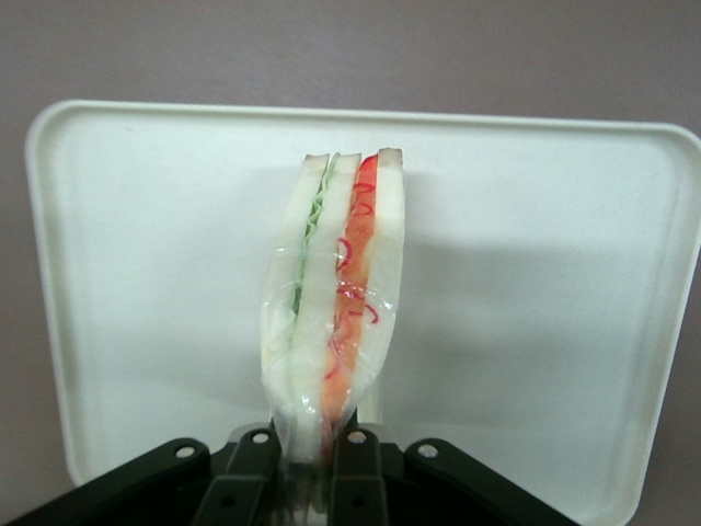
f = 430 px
1. Where in the image do you see the smooth cream tray, and how far from the camera (in mm)?
(x=548, y=220), 244 mm
2. Find the plastic-wrapped wedge sandwich and give the pixel.
(x=335, y=329)
